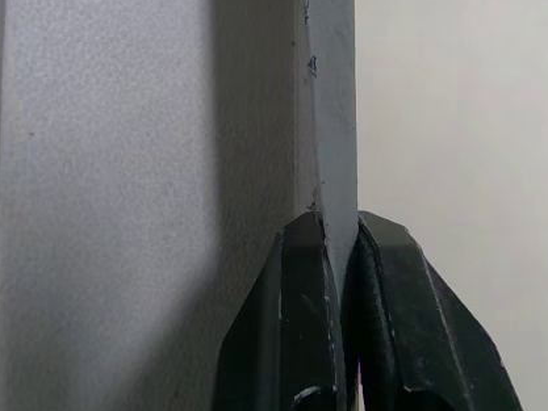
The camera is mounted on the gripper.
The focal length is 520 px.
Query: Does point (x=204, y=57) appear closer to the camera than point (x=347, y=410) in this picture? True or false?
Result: false
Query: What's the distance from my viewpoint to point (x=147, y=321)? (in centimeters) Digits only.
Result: 9.5
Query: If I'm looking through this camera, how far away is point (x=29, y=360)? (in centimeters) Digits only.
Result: 9.3
